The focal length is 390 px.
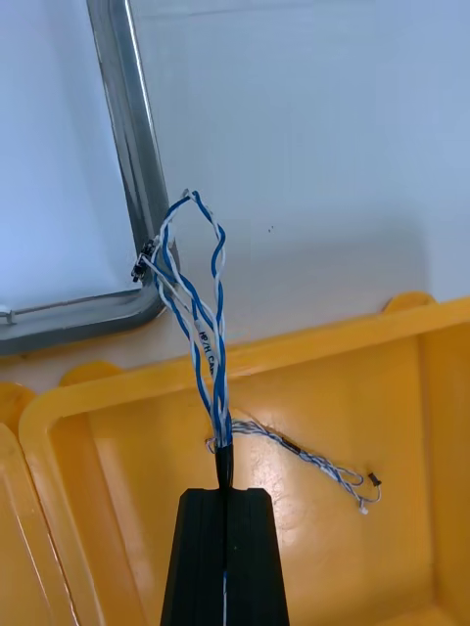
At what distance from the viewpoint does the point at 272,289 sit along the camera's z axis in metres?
0.285

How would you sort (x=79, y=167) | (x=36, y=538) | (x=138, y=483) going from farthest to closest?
(x=138, y=483)
(x=79, y=167)
(x=36, y=538)

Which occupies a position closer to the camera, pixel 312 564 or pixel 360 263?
pixel 360 263

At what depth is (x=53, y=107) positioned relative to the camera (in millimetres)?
234

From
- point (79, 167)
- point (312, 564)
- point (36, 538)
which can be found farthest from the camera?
point (312, 564)

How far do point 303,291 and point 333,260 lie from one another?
0.108ft

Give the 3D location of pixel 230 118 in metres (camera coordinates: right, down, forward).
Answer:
(0.003, -0.130, 0.257)

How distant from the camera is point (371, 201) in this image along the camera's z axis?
0.287 metres

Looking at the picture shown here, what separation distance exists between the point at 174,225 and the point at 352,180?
0.134 meters

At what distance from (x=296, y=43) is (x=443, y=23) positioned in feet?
0.365

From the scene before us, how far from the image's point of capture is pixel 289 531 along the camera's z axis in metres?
0.324

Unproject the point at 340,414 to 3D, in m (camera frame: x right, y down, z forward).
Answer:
(0.092, 0.082, 0.311)

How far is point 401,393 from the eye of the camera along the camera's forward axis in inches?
12.56

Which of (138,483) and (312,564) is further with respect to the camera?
(312,564)

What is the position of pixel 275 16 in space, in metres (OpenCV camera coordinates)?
(0.032, -0.194, 0.250)

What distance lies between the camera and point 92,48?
0.233 metres

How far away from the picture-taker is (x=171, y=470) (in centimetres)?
29.4

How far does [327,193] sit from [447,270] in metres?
0.122

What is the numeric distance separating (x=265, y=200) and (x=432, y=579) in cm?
38.4

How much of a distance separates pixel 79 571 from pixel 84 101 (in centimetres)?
28.5

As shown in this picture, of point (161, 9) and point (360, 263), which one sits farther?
point (360, 263)

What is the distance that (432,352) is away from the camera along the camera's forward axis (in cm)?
30.7

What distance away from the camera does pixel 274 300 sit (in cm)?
28.7
